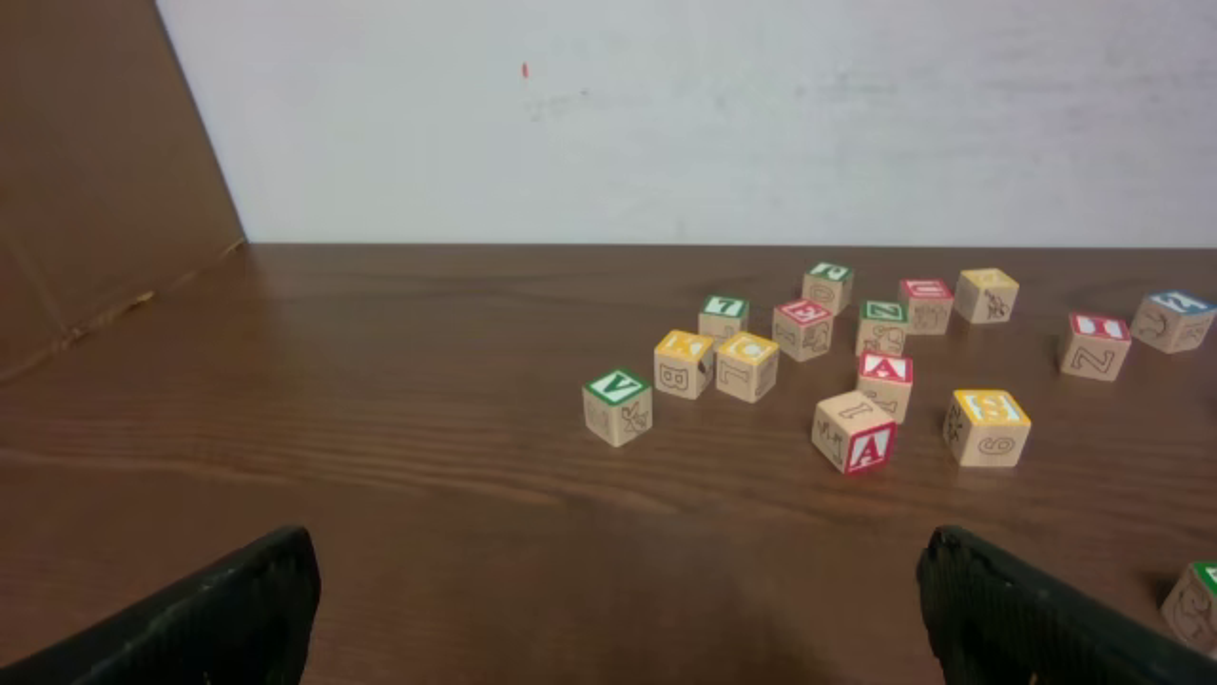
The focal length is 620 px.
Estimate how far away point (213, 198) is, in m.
0.654
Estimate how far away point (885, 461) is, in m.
0.338
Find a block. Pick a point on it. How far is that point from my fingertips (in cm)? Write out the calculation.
Where the fingertips would meet: pixel (606, 562), depth ~ 9.5 cm
Block: pixel (850, 427), depth ~ 32.0 cm
Forward = object depth - fingertip depth = 32.0 - 9.5 = 22.5 cm
Right of the fingertips ~ 12.4 cm
Down from the fingertips ~ 1.0 cm
Total distance = sqrt(forward**2 + right**2 + down**2) = sqrt(22.5**2 + 12.4**2 + 1.0**2) = 25.7 cm
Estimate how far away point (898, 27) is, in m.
0.494
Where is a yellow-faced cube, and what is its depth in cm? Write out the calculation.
Pixel: (746, 360)
Edge pixels: (742, 398), (750, 334)
Size in the image = sqrt((750 - 742)**2 + (398 - 334)**2) = 64 px
Real size ~ 4.1 cm
Distance = focal length * real size / size in the image = 620 * 4.1 / 64 = 39.7 cm
